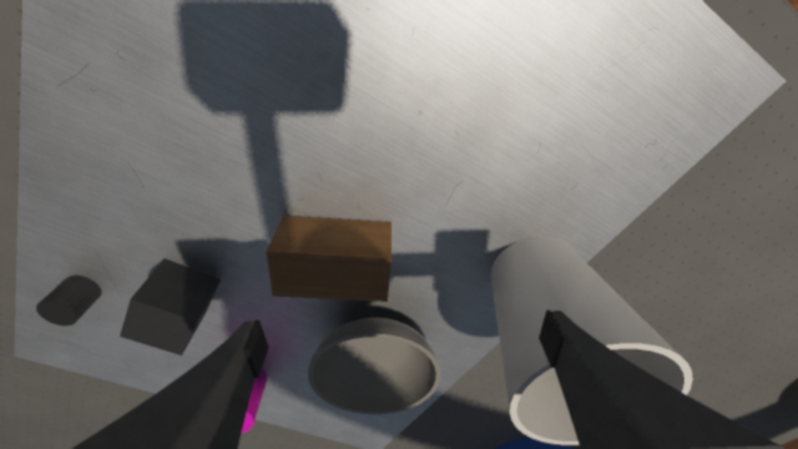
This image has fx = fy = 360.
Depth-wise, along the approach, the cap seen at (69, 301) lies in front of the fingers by 61mm.
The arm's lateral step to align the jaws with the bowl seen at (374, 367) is 19mm to the left.
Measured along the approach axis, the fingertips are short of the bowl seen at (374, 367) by 76mm.
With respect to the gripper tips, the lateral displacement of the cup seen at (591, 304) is 84mm to the right.
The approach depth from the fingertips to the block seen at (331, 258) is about 44mm.
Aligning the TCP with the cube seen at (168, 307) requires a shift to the left.
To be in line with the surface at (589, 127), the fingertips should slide 95mm to the right.
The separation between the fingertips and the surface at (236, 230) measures 125mm.
